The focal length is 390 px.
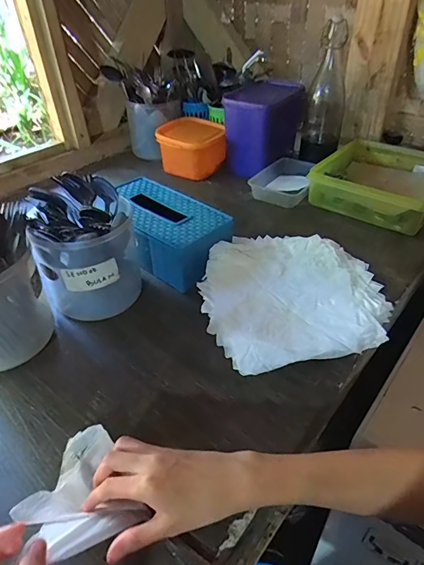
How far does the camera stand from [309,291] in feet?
1.798

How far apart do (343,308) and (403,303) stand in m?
0.153

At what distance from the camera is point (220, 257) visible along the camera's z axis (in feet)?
1.935

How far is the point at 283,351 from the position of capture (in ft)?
1.487

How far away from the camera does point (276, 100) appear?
3.153 ft

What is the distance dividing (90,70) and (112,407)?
0.910 meters

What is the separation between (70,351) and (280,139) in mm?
775

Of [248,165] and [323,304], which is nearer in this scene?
[323,304]

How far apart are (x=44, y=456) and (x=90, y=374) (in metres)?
0.110

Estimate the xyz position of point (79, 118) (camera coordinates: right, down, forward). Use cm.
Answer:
(-31.9, -39.7, 94.7)

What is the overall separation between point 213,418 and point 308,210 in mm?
515

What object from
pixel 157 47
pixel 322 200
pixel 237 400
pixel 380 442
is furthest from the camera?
pixel 157 47

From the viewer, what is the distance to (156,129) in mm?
930

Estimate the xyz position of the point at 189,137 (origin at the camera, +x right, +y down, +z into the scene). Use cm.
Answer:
(-5.2, -34.0, 91.8)

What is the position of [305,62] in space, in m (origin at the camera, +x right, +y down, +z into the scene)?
(0.248, -0.583, 1.036)

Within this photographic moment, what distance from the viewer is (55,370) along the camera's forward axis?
49.8 cm

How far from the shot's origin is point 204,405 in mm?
461

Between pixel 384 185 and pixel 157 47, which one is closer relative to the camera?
pixel 384 185

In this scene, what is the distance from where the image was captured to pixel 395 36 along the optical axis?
2.681 ft

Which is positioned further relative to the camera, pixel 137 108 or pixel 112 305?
pixel 137 108

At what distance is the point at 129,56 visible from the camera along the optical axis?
1033mm

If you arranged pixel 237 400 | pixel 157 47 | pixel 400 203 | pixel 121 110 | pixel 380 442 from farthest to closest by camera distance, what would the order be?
1. pixel 157 47
2. pixel 121 110
3. pixel 400 203
4. pixel 380 442
5. pixel 237 400

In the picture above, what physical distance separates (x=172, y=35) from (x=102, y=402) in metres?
1.089
